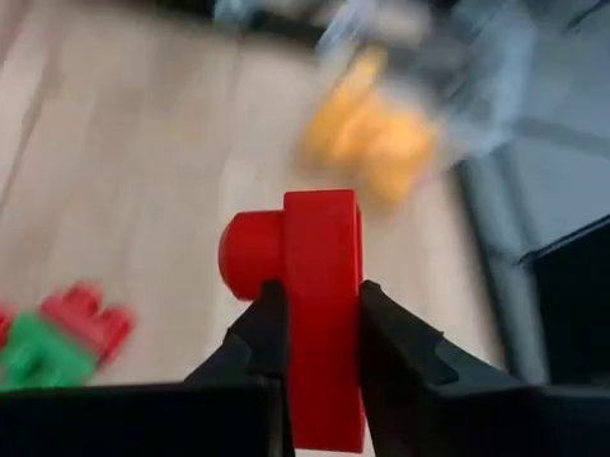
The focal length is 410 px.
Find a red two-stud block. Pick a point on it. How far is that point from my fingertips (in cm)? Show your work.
Where the fingertips would meet: pixel (327, 300), depth ~ 10.9 cm
Red two-stud block: pixel (101, 328), depth ~ 30.2 cm
Ahead = object depth - fingertip depth = 30.2 - 10.9 = 19.3 cm
Right of the fingertips ~ -14.9 cm
Down from the fingertips ~ 5.4 cm
Straight-line distance = sqrt(ahead**2 + right**2 + down**2) = sqrt(19.3**2 + (-14.9)**2 + 5.4**2) = 25.0 cm
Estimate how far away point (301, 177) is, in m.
0.466
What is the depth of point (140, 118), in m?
0.436
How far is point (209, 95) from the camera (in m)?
0.481
